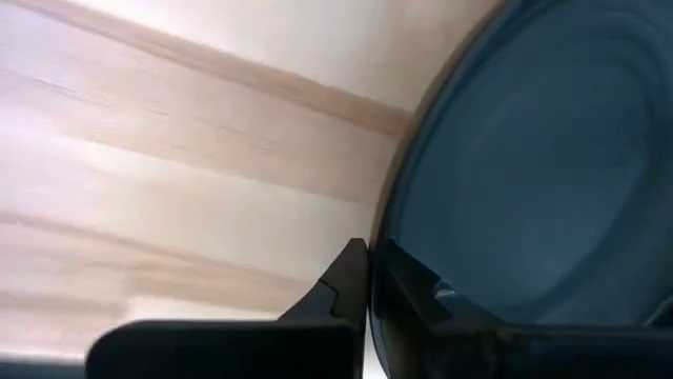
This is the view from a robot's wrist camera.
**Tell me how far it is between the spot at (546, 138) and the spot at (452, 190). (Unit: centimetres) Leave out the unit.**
4.2

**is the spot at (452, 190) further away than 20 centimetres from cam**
no

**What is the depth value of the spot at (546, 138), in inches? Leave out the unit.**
5.0

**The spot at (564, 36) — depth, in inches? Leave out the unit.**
4.4

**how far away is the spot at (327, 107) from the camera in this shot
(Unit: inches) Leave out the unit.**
5.3

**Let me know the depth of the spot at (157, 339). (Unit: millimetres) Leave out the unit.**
35

